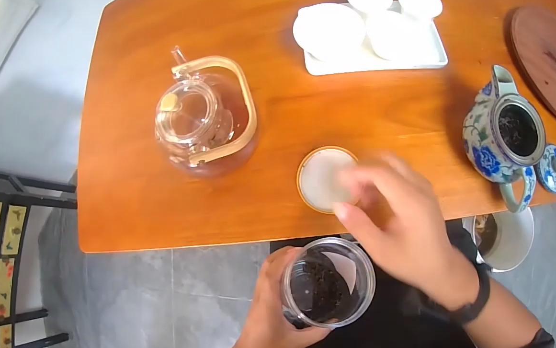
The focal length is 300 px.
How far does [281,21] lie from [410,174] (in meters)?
0.336

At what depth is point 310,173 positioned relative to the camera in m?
0.375

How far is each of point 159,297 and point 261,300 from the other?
3.585ft

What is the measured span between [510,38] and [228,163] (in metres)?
0.511

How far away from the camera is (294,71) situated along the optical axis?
409 mm

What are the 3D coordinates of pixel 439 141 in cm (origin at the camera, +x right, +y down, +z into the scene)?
(21.5, -4.8, 35.1)

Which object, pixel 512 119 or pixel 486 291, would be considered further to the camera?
pixel 512 119

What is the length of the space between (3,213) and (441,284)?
4.489 feet

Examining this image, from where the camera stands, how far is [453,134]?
13.67 inches

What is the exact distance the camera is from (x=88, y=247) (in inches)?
17.30

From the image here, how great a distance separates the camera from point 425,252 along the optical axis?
21.2 cm

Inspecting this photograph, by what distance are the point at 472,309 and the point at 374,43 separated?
0.348 metres

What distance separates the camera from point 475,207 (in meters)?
0.327

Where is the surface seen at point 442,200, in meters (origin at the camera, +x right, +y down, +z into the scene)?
(0.213, 0.029, 0.338)

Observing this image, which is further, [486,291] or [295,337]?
[295,337]

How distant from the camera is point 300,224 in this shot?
36.8cm

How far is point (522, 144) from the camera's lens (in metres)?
0.270

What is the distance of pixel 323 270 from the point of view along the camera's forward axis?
0.369m

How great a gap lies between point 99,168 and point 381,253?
18.20 inches

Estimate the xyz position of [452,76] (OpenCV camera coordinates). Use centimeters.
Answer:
(25.4, -14.9, 36.0)
